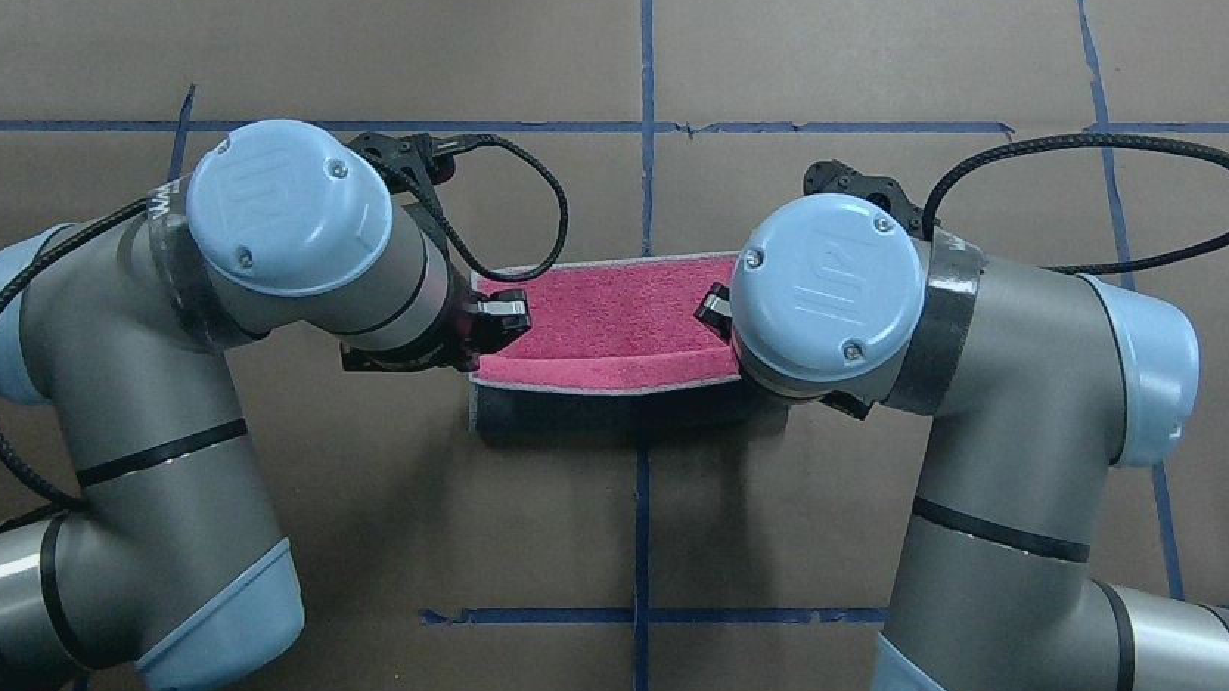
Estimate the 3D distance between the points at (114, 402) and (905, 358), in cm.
34.4
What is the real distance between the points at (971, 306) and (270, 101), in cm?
68.2
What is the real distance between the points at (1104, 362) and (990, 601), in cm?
10.7
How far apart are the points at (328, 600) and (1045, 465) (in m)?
0.55
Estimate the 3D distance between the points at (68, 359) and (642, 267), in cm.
46.5
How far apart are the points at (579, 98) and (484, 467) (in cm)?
32.5
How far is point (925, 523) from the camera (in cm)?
43.9
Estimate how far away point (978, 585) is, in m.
0.41
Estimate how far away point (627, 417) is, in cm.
78.9
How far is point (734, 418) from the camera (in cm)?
80.4
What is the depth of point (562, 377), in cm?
76.6
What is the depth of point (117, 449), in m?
0.45
